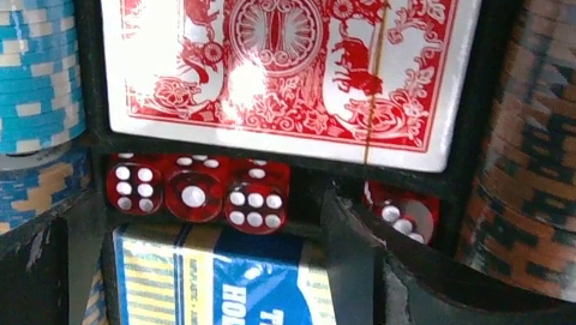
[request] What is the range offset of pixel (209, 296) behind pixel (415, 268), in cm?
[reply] 7.1 centimetres
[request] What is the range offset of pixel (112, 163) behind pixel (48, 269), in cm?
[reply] 4.3 centimetres
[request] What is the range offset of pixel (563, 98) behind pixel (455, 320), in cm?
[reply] 4.0 centimetres
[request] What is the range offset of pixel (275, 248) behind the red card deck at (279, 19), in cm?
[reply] 3.1 centimetres
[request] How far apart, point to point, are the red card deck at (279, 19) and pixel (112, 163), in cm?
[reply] 6.4 centimetres
